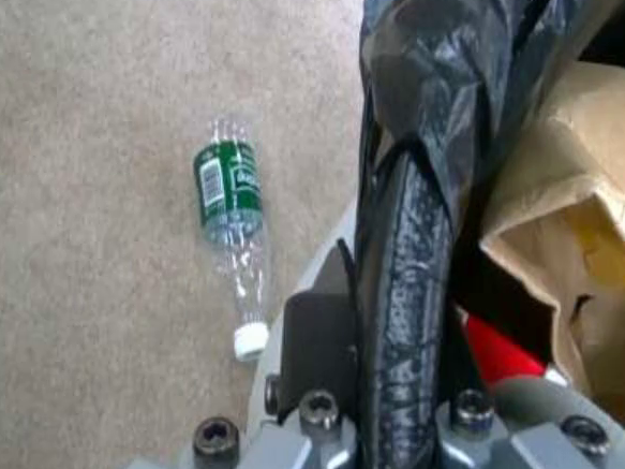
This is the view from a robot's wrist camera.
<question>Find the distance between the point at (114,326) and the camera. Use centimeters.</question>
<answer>44.6 cm from the camera.</answer>
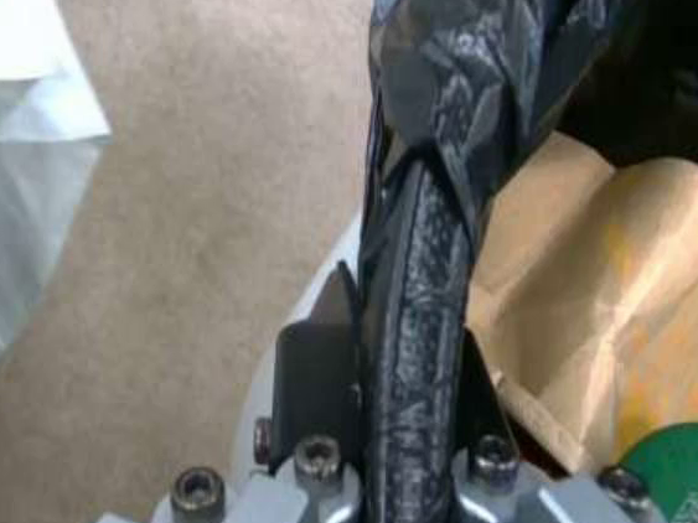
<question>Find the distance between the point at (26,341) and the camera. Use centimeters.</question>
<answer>53.1 cm from the camera.</answer>
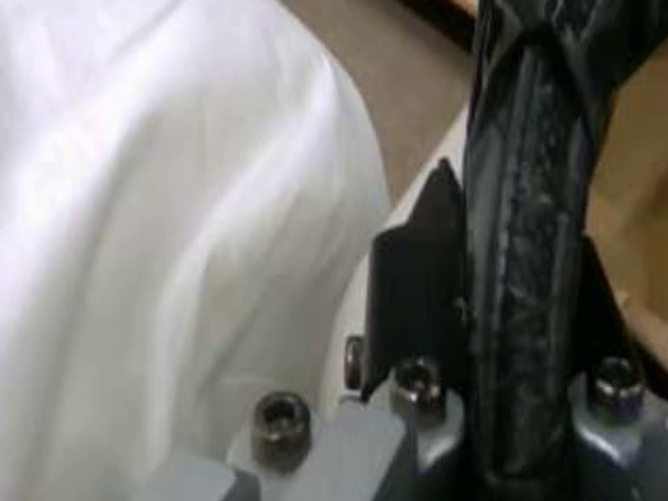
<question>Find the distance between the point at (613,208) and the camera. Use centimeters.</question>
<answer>15.4 cm from the camera.</answer>
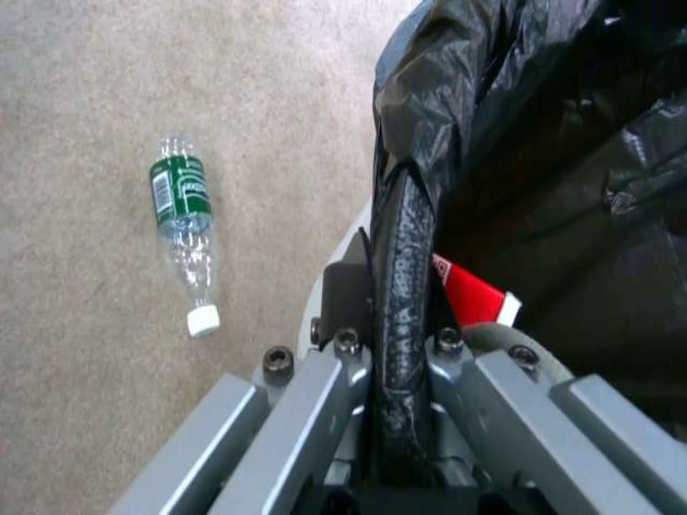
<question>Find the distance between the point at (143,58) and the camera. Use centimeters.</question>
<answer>47.2 cm from the camera.</answer>
